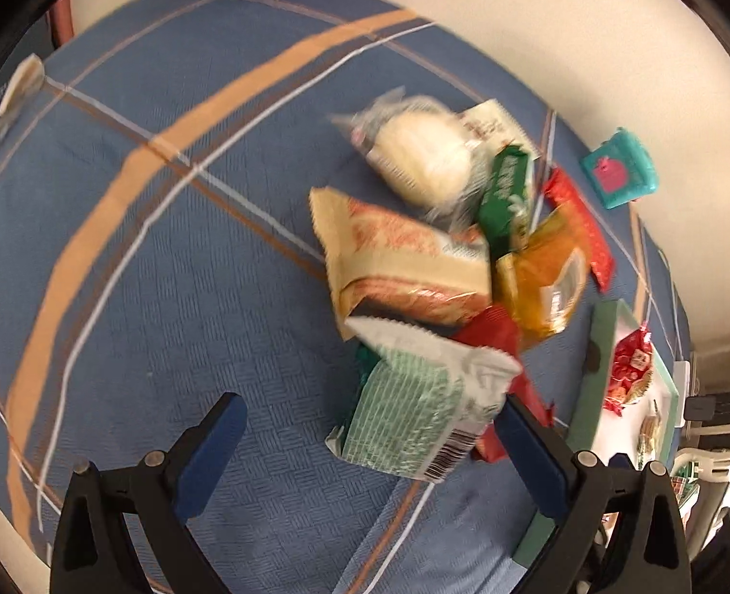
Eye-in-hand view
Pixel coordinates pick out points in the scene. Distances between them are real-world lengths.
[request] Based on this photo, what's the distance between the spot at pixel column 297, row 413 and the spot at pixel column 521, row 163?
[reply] Looks like 18.7 centimetres.
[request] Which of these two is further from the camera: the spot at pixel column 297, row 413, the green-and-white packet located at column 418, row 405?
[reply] The farther one is the spot at pixel column 297, row 413.
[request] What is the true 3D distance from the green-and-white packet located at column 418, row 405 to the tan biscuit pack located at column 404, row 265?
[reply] Just about 5.2 centimetres.
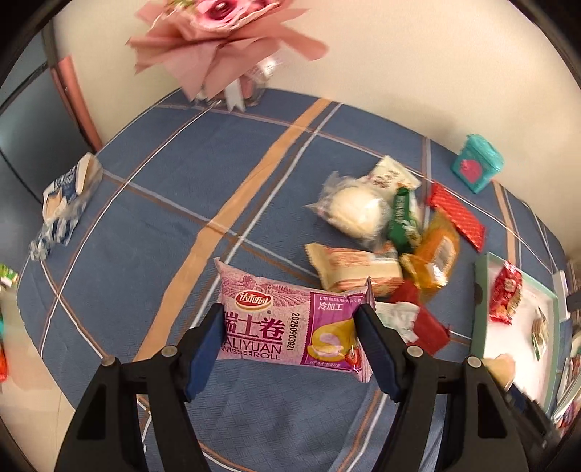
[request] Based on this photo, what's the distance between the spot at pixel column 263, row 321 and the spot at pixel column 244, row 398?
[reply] Looks like 12.5 centimetres.
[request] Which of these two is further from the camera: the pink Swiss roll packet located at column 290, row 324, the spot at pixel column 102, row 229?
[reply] The farther one is the spot at pixel column 102, row 229.
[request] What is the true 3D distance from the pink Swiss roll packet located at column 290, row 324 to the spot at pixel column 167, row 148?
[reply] Just about 36.5 centimetres.
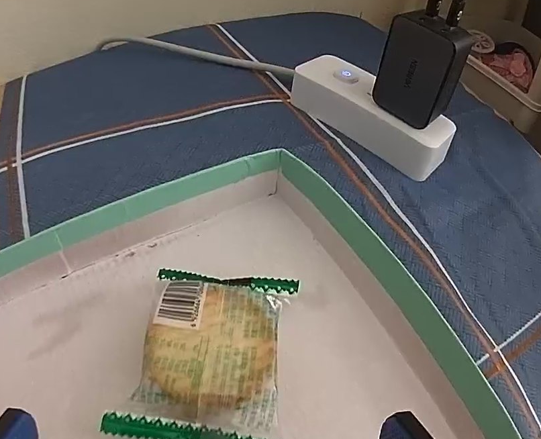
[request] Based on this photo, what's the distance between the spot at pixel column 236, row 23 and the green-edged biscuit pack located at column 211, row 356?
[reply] Looks like 37.3 centimetres.
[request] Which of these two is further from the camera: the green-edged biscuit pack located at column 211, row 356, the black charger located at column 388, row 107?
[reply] The farther one is the black charger.
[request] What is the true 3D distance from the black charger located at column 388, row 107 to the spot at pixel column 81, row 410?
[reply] Just about 23.9 centimetres.
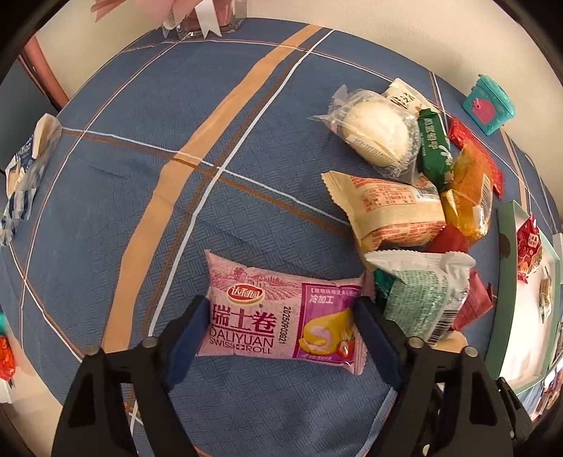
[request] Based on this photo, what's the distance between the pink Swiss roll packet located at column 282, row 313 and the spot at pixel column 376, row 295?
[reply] Looks like 5.4 centimetres.
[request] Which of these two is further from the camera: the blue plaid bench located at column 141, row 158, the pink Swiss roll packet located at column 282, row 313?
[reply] The farther one is the blue plaid bench.
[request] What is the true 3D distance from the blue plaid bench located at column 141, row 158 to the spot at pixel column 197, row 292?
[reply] Just about 13.2 centimetres.
